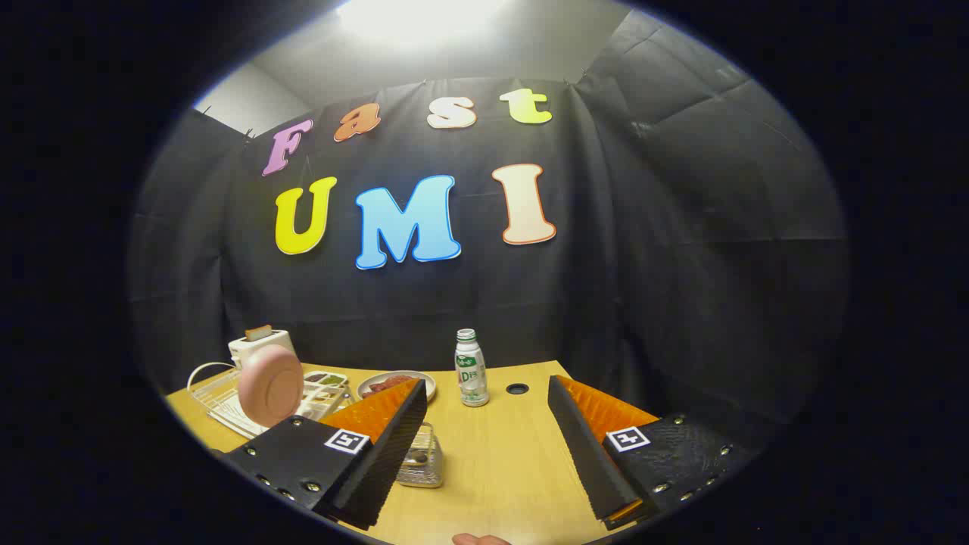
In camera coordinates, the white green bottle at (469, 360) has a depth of 45.0 centimetres.
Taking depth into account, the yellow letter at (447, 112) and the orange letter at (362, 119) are 36.1 centimetres apart.
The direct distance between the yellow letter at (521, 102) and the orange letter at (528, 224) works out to 59.5 centimetres.
